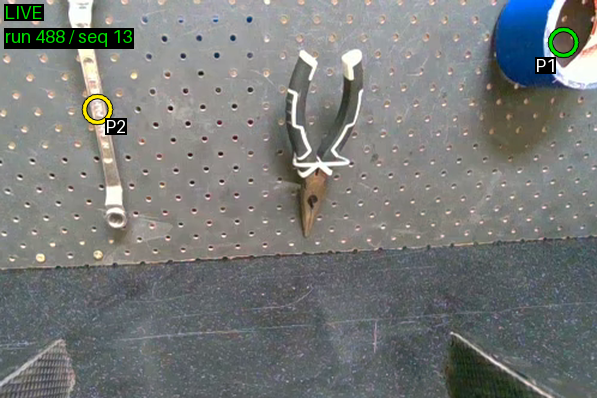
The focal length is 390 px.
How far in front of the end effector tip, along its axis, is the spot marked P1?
11.4 inches
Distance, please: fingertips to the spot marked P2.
10.2 inches
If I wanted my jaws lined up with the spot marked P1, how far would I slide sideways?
9.4 inches to the right
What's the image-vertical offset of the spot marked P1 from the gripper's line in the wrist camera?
2.4 inches up
